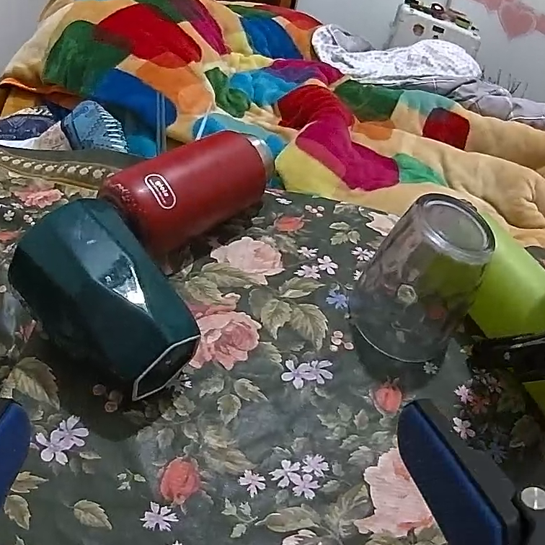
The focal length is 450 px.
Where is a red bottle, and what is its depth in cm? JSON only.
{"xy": [192, 188], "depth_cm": 26.8}
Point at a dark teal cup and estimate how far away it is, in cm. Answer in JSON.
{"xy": [104, 295], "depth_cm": 19.1}
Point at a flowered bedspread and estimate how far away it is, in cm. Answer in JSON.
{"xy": [140, 534], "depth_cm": 17.3}
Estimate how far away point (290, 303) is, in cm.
27.6
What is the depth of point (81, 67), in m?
0.610
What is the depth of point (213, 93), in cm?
64.7
